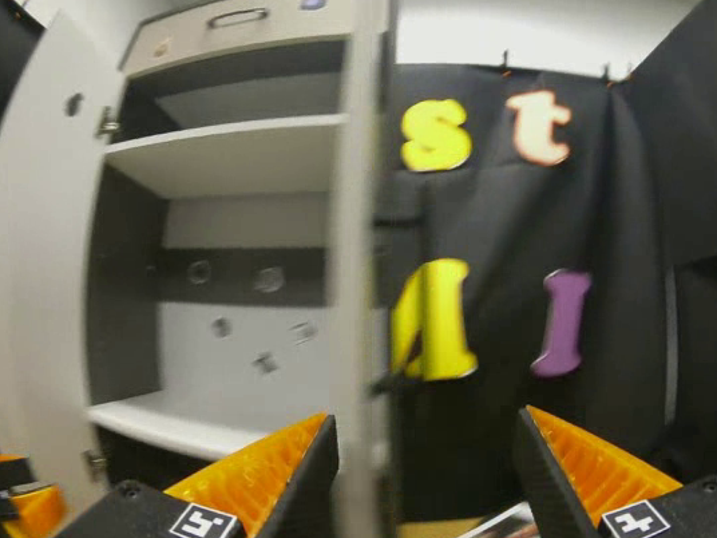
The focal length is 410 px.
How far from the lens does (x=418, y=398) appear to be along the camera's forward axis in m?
0.836

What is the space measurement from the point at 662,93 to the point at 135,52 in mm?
1227

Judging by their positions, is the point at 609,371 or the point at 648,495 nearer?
the point at 648,495

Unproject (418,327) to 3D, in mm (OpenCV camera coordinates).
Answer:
(122, 137, 829)

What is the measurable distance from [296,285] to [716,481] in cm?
69.7

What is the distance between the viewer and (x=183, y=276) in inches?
29.52

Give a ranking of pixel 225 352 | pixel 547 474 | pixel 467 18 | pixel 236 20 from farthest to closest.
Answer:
pixel 467 18
pixel 225 352
pixel 236 20
pixel 547 474

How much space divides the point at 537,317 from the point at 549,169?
402mm

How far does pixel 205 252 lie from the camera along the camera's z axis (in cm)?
74.8

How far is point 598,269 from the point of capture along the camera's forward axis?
88.4 cm

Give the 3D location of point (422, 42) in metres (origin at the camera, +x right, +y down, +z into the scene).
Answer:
(0.159, -0.766, 1.006)

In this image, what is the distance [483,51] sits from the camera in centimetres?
98.2

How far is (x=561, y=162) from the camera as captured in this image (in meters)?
0.872

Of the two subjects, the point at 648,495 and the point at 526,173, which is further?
the point at 526,173

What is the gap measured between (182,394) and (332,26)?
30.92 inches

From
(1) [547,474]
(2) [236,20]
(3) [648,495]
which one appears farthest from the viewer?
(2) [236,20]

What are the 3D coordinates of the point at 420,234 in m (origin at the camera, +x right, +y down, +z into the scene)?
(0.131, -0.082, 0.856)

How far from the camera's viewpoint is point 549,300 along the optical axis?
85.7 cm

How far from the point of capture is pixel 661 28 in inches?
35.89

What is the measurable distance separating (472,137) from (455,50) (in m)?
0.383

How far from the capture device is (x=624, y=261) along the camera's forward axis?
0.852 m

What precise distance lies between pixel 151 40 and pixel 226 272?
0.526 metres

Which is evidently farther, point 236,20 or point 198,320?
point 198,320
